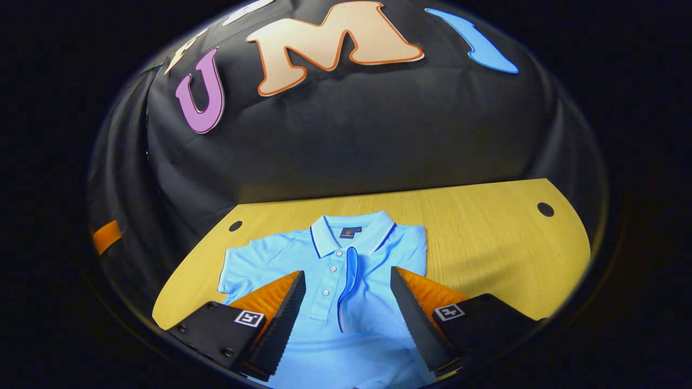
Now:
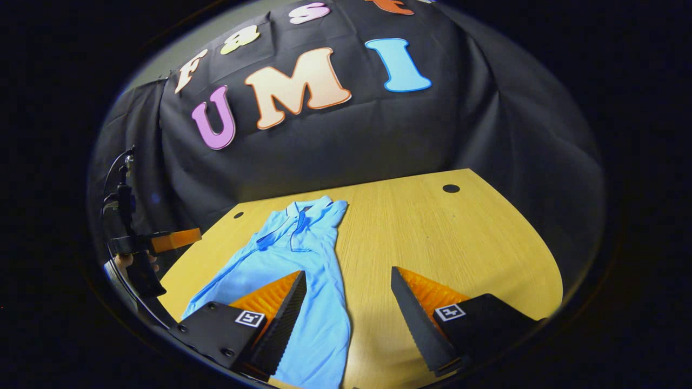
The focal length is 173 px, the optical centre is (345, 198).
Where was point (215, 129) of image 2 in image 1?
[199, 105]
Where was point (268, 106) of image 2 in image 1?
[279, 63]
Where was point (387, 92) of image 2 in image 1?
[474, 64]
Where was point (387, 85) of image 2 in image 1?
[472, 55]
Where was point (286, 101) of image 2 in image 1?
[311, 53]
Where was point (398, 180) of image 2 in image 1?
[476, 189]
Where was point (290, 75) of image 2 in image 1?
[318, 23]
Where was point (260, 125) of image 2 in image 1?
[264, 90]
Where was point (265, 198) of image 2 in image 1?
[273, 201]
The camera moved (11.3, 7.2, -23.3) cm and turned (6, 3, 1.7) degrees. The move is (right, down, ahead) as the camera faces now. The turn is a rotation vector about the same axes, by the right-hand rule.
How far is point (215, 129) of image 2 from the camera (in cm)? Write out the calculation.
In image 1: (199, 105)
Lens distortion: too large to triangulate
Depth ≈ 51.9 cm
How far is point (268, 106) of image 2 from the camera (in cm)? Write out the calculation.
In image 1: (279, 63)
Lens distortion: too large to triangulate
Depth ≈ 49.1 cm
